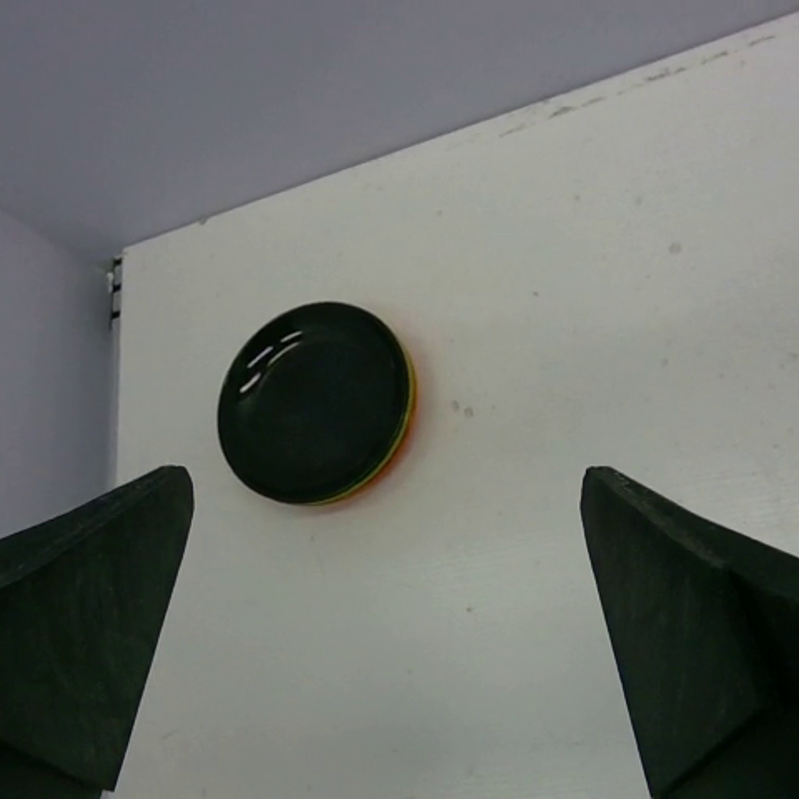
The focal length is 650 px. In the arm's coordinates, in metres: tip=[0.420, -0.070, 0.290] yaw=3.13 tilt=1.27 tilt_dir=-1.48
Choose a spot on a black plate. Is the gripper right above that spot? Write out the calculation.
Black plate: at (317, 395)
Spot straight below the gripper: (545, 590)
Error right in the picture: about -0.153 m
Error up in the picture: about 0.142 m
Picture right, in the arm's axes = (cos(yaw), sin(yaw)) = (cos(3.13), sin(3.13)) = (-1.000, 0.012)
Picture up, in the arm's axes = (-sin(yaw), cos(yaw)) = (-0.012, -1.000)
Move = error right * picture right + error up * picture up = -0.153 * (-1.000, 0.012) + 0.142 * (-0.012, -1.000) = (0.151, -0.144) m
Goal = tip + move = (0.420, -0.070) + (0.151, -0.144) = (0.571, -0.214) m
Length of the move = sqrt(0.151^2 + (-0.144)^2) = 0.209 m
Lined up (within 0.02 m)? 0.209 >= 0.02, so no
